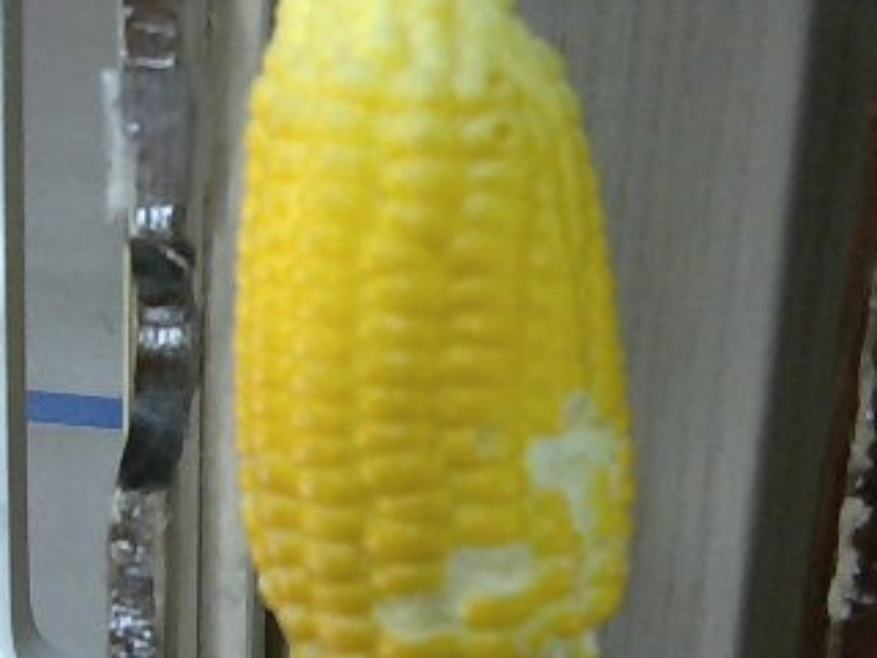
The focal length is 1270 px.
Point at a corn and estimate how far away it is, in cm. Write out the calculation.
Pixel: (430, 408)
Edges: (236, 359), (615, 328)
Size in pixels = sqrt((615 - 236)^2 + (359 - 328)^2) = 380 px
Physical size: about 4.0 cm
Depth = focal length * physical size / size in pixels = 1270 * 4.0 / 380 = 13.4 cm
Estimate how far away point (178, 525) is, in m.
0.209
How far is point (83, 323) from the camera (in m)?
0.390
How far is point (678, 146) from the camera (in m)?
0.257
